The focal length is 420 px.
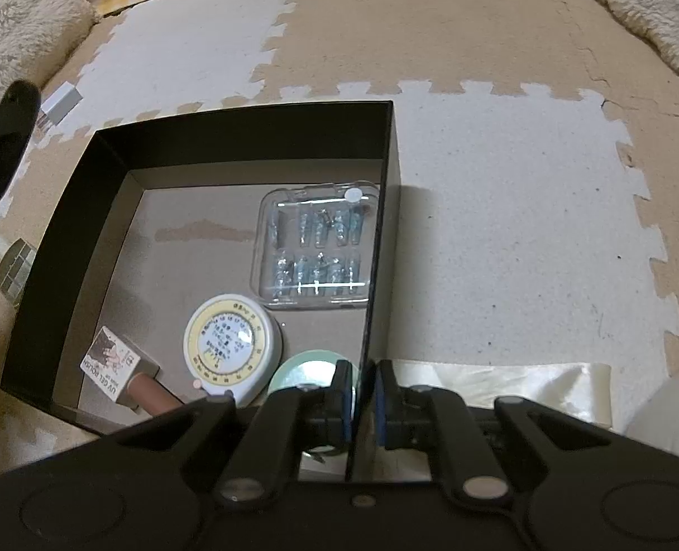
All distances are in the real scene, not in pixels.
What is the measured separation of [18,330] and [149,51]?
0.365 meters

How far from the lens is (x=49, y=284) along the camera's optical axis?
20.7 centimetres

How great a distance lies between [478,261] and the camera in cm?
22.1

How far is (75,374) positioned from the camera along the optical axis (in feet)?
0.731

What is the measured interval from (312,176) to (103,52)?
1.412 ft

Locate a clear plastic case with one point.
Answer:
[319,249]

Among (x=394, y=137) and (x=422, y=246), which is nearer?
(x=394, y=137)

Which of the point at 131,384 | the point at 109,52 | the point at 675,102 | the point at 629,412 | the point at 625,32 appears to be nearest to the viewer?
the point at 629,412

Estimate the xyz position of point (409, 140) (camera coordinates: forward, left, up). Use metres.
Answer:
(0.267, -0.046, 0.091)

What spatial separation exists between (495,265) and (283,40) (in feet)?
0.952

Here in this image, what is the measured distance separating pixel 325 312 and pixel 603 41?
35.5 cm

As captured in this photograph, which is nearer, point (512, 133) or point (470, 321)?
point (470, 321)

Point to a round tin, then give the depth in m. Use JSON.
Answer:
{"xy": [233, 346], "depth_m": 0.204}

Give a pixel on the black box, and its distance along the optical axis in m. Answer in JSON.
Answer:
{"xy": [101, 193], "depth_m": 0.247}

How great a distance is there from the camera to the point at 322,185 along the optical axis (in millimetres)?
255

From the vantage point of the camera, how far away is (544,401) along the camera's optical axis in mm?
174

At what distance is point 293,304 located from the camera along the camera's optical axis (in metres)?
0.227

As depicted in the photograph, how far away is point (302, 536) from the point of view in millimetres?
47

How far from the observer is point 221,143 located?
0.779 ft

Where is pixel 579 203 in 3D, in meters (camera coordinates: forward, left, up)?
(0.224, -0.148, 0.044)
